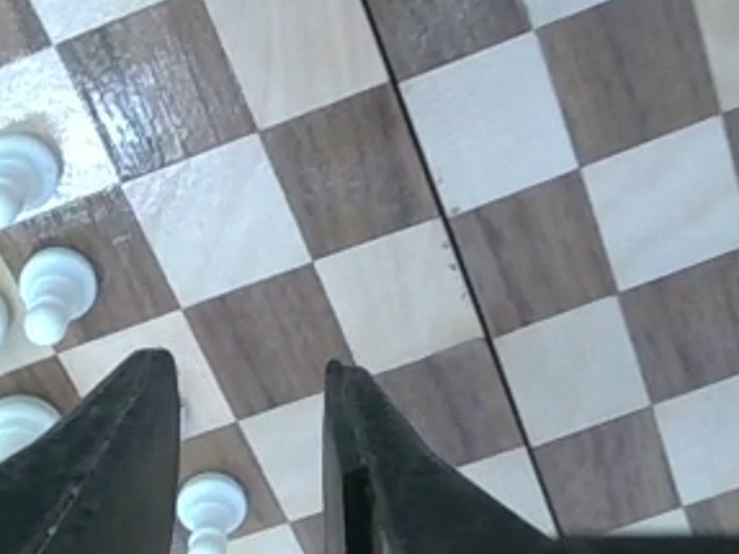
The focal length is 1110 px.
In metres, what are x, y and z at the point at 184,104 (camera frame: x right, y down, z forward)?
(-0.037, -0.034, 0.214)

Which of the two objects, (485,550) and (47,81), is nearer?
(485,550)

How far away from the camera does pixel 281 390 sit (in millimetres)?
245

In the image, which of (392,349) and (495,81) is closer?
(495,81)

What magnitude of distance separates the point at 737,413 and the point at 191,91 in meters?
0.143

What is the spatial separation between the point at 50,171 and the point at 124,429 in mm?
116

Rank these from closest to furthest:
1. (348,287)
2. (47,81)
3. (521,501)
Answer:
1. (47,81)
2. (348,287)
3. (521,501)

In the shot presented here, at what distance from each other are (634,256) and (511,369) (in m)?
0.036

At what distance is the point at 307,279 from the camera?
0.233 m

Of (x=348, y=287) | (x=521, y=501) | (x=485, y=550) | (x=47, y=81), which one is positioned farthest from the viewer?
(x=521, y=501)

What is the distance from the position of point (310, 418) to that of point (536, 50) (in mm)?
94

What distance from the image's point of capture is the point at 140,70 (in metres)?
0.210

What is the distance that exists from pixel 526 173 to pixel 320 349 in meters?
0.058

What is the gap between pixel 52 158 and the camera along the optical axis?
0.707 feet

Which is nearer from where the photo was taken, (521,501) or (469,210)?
(469,210)

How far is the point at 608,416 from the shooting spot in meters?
0.255

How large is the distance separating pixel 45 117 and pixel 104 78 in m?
0.015

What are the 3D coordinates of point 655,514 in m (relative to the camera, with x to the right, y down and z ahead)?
(0.067, 0.056, 0.267)

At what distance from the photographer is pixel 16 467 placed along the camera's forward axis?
0.101 meters

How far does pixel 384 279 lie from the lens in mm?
235

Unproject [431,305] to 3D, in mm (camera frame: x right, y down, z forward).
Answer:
(13, 6, 238)

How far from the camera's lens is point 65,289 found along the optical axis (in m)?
0.221

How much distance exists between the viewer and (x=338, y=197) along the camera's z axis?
22.5 cm
